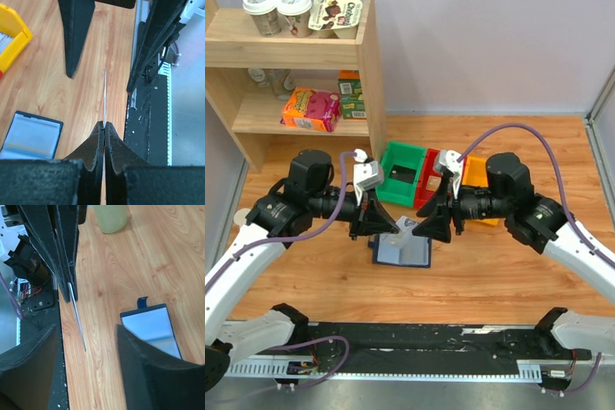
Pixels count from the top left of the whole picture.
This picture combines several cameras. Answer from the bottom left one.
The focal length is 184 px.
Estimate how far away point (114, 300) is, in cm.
46.2
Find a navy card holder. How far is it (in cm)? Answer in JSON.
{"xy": [152, 326], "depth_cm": 39.0}
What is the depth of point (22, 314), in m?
0.52
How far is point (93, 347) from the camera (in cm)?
42.8
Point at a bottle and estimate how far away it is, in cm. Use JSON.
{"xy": [111, 215], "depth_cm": 49.9}
